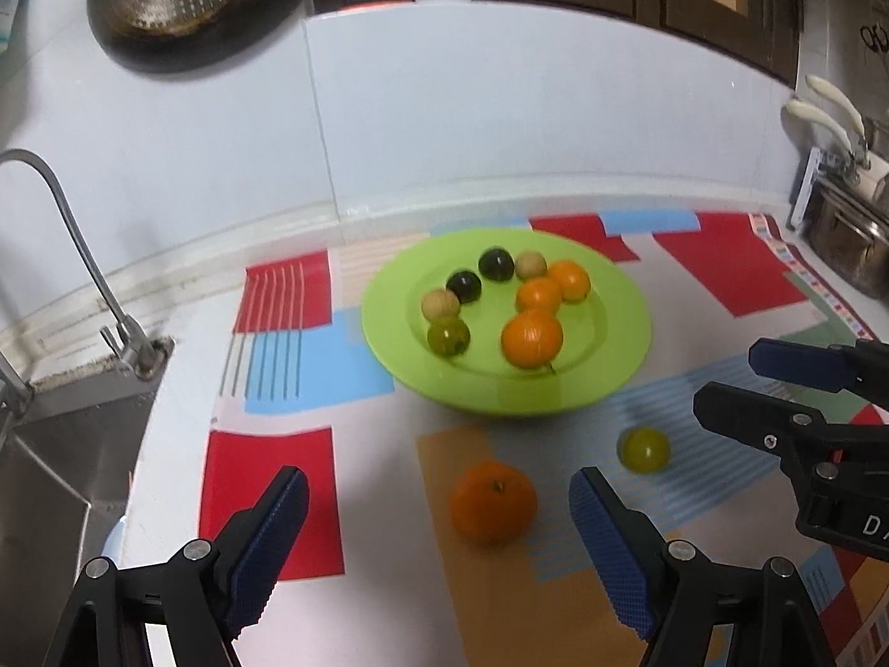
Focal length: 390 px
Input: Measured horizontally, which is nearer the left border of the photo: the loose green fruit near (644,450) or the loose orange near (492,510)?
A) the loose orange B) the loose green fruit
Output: A)
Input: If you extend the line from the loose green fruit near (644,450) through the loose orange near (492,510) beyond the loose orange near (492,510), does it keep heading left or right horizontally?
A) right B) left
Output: B)
